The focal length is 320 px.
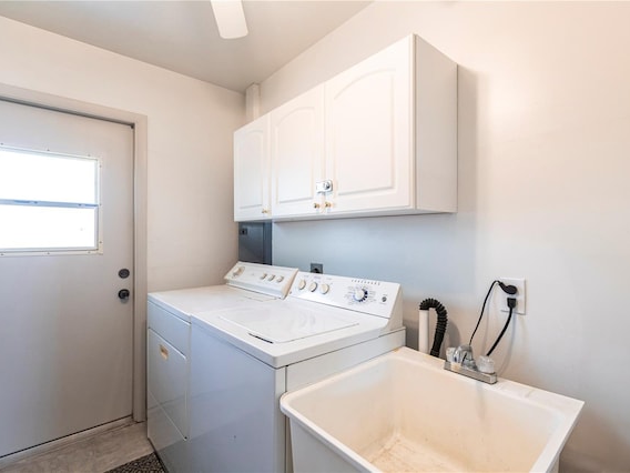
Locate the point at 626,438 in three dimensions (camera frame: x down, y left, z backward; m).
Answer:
(0.60, -0.92, -0.95)

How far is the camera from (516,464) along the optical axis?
90 cm

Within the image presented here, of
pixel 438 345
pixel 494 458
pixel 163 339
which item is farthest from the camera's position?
pixel 163 339

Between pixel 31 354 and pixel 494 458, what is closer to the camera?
pixel 494 458

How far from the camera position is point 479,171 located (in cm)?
126

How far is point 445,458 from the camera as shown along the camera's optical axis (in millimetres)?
1045

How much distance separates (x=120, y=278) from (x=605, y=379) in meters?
2.52

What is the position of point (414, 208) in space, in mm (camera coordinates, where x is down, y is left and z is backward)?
(-102, -358, -1156)

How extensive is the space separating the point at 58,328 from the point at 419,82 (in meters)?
2.37

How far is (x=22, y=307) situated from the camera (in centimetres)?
185

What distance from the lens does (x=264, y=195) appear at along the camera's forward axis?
1.90 metres

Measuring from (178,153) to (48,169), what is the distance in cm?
76

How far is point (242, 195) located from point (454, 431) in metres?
1.68

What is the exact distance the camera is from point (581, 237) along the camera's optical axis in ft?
3.34

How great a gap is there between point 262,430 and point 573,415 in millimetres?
855

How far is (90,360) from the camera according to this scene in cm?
206

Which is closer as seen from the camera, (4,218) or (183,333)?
(183,333)

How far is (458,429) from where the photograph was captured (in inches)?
40.7

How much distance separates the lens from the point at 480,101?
1.26 m

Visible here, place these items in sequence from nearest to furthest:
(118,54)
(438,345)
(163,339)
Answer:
(438,345) → (163,339) → (118,54)

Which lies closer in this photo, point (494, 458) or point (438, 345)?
point (494, 458)

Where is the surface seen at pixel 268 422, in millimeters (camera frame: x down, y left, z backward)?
(547, 136, -946)

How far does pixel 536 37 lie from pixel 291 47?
1.40 meters
